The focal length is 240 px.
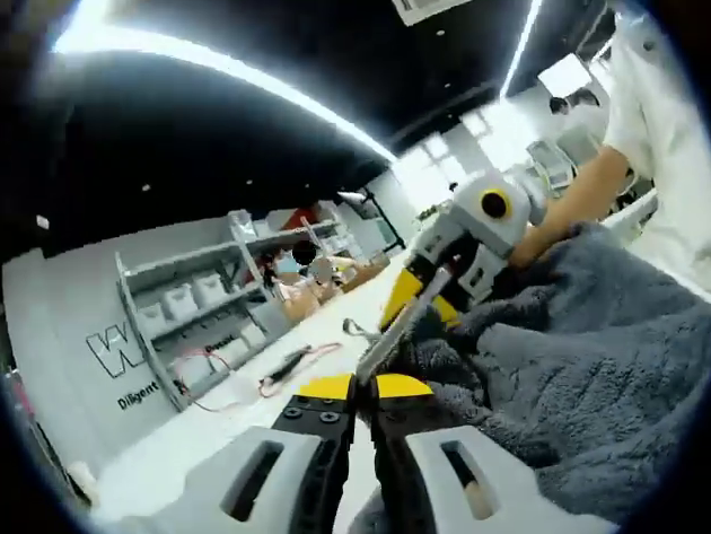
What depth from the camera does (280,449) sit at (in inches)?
2.06

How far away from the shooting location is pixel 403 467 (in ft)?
0.16

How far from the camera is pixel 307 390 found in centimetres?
8.8

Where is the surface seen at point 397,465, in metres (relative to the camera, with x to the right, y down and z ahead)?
(0.012, 0.057, 0.050)

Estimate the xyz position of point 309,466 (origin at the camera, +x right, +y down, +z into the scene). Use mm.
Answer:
(-12, 52, 46)

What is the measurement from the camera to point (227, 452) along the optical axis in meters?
0.04

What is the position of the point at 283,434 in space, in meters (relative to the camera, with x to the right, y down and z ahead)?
(-0.022, 0.050, 0.056)

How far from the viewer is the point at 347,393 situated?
8.5 centimetres

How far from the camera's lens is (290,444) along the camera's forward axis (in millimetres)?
52

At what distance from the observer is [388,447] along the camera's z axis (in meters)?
0.06

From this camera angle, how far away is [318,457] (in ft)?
0.17

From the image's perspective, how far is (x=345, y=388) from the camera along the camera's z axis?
0.09 meters
